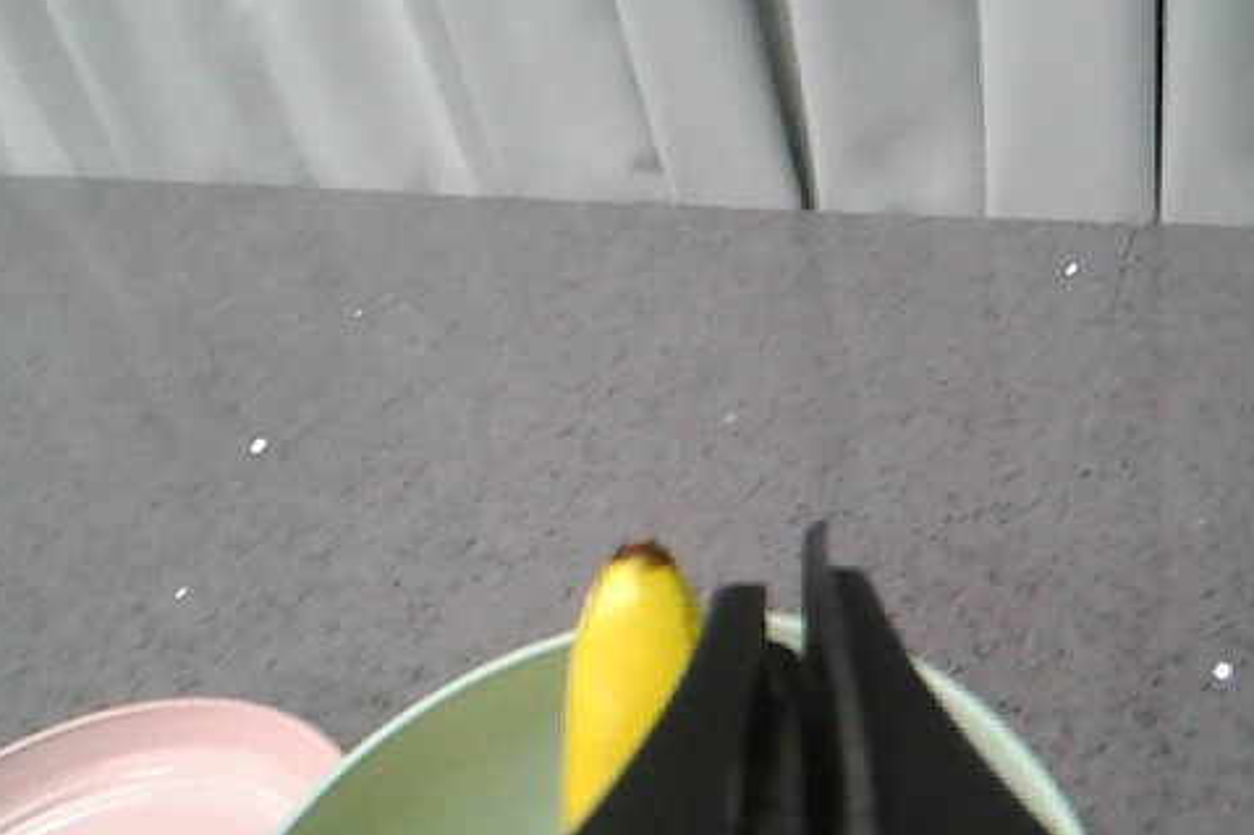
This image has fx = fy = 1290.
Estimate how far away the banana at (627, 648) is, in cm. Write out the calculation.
True size ~ 6.1 cm
Edge pixels: (563, 778), (672, 560)
Apparent size = sqrt((672 - 563)**2 + (778 - 560)**2) = 244 px
Distance from the camera = focal length * true size / apparent size = 1290 * 6.1 / 244 = 32.2 cm
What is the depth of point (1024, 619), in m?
0.464
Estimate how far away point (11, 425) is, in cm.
67.7
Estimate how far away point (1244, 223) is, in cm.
66.8
